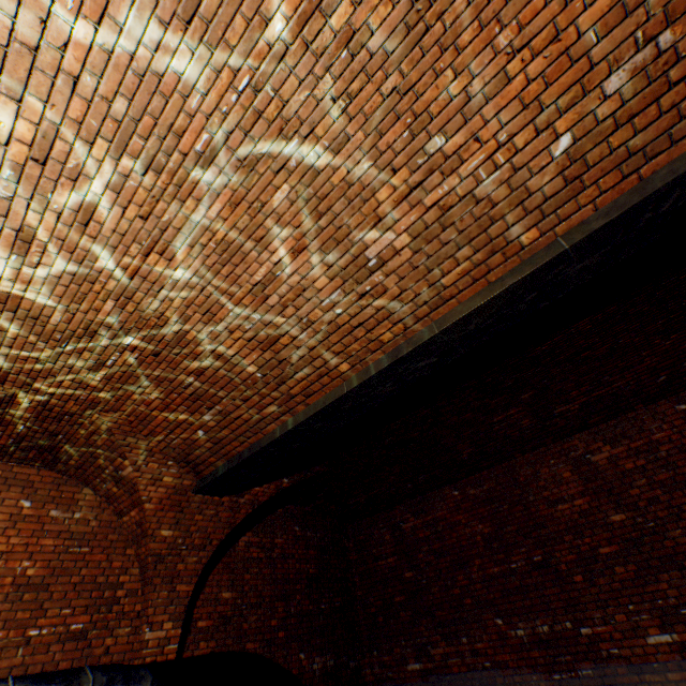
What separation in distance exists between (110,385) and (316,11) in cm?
407

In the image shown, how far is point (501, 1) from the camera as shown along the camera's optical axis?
1940mm

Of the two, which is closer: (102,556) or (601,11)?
(601,11)

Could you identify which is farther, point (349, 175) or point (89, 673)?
point (89, 673)

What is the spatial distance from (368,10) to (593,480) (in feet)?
23.6

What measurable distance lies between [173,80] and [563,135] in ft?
8.41

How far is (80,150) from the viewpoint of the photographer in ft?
7.21

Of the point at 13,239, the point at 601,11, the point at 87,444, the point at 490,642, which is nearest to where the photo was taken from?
the point at 601,11

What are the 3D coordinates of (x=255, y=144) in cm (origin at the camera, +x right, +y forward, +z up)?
(-59, 233, 135)

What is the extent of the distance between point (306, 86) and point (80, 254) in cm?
216

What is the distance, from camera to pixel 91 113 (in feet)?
6.75

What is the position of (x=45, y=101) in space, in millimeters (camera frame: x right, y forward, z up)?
(-1707, 1969, 1387)

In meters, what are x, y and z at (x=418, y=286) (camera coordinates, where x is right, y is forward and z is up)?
(0.70, 3.19, 0.52)

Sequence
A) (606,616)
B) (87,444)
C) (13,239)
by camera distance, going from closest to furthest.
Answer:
1. (13,239)
2. (87,444)
3. (606,616)

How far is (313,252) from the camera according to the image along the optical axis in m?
2.97

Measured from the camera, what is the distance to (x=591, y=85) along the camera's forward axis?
2.21 meters

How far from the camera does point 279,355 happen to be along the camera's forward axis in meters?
3.79

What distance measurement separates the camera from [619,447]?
5.88 meters

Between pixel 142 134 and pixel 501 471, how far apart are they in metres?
7.73

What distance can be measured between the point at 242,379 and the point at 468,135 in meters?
3.25

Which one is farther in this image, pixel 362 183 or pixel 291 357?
pixel 291 357

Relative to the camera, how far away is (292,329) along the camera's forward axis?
3.55m

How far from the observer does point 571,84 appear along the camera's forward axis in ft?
7.23
